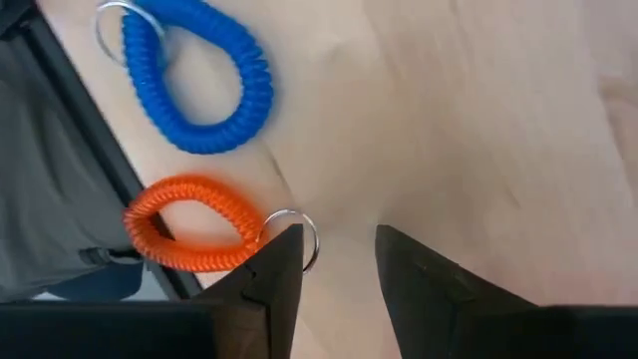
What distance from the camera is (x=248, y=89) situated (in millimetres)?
101

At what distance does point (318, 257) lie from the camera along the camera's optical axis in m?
0.119

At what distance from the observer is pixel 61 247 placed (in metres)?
0.398

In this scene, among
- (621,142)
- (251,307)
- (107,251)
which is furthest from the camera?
(107,251)

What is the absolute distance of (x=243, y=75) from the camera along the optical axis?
101 millimetres

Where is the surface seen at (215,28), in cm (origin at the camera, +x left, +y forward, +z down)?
(3.1, 10.0, -4.7)

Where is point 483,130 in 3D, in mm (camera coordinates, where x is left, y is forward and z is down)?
(-49, 94, -15)

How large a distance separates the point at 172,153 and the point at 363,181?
2.82 inches

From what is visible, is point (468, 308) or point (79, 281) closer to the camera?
point (468, 308)

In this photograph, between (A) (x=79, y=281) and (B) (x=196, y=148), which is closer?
(B) (x=196, y=148)

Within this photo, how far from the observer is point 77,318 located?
3.5 cm

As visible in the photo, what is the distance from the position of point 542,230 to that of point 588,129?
0.032 m

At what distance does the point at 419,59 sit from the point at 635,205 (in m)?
0.073

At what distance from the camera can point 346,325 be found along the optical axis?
0.125m

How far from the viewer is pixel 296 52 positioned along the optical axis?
0.100 meters

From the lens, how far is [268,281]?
0.216 ft
